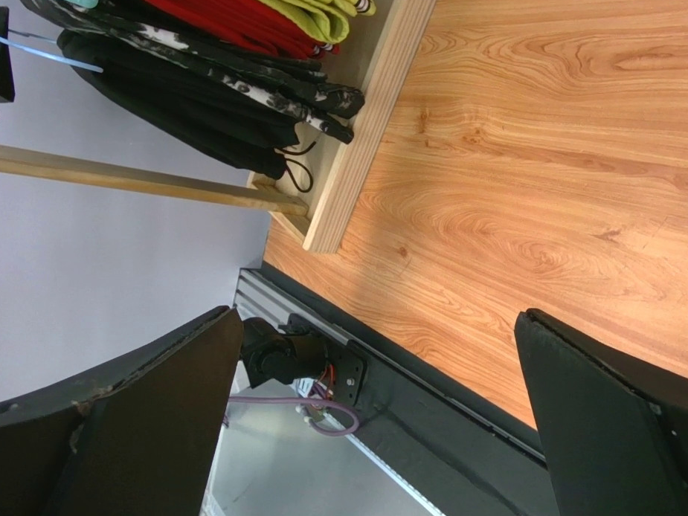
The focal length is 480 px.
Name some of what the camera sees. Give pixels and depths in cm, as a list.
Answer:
- trousers [187, 106]: 55.7 cm

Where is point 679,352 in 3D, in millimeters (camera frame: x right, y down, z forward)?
(276, 78, 373)

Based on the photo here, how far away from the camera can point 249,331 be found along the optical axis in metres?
0.658

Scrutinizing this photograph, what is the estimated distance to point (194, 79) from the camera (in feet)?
1.749

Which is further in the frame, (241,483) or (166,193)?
(241,483)

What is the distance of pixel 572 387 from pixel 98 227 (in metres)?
0.848

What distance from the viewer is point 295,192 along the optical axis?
0.833 m

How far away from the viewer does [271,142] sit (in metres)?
0.633

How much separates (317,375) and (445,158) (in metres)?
0.361

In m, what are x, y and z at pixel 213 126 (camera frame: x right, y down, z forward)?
(-0.154, -0.157, 0.582)

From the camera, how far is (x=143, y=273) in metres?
0.878

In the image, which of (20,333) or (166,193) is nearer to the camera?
(166,193)

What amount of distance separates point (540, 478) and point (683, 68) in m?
0.396

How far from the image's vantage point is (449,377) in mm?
559

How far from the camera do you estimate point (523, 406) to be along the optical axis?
48.0cm

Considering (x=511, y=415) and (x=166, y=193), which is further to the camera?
(x=166, y=193)

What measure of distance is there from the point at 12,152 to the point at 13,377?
431 mm

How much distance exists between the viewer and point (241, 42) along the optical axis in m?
0.535
